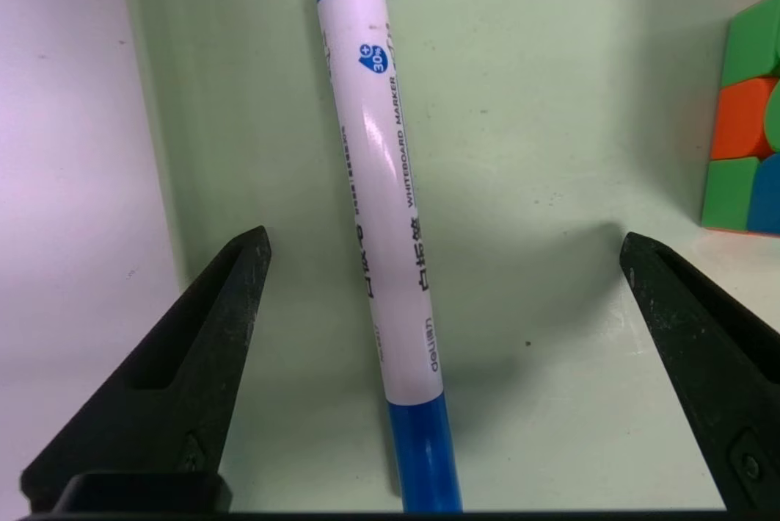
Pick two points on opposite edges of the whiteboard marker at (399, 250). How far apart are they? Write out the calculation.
Actual span ≈ 1.5 cm
Edges: (361, 257), (422, 247)
Span in pixels = √((422 - 361)² + (257 - 247)²) = 62 px
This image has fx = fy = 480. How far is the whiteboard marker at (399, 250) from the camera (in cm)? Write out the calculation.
Depth = focal length · actual span / span in pixels = 480 · 1.5 / 62 = 11.6 cm
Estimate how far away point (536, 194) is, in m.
0.129
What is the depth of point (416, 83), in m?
0.125
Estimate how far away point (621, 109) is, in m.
0.126
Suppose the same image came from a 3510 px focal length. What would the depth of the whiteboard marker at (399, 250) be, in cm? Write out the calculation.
Depth = focal length · actual span / span in pixels = 3510 · 1.5 / 62 = 84.9 cm
